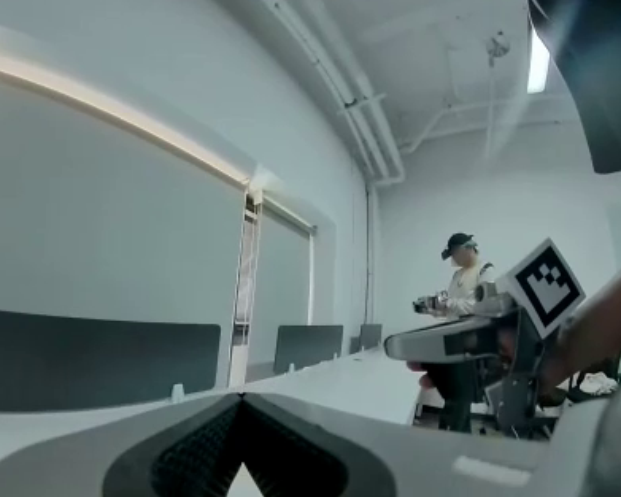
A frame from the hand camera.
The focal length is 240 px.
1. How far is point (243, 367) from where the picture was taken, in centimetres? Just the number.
117.2
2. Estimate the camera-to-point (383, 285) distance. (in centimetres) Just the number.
304.4
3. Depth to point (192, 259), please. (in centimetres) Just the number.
92.4
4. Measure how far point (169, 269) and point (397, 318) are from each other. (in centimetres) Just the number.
271.1
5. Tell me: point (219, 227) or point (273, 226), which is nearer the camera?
point (219, 227)
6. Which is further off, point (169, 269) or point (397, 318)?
point (397, 318)
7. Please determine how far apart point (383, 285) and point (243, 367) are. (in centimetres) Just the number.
226.8
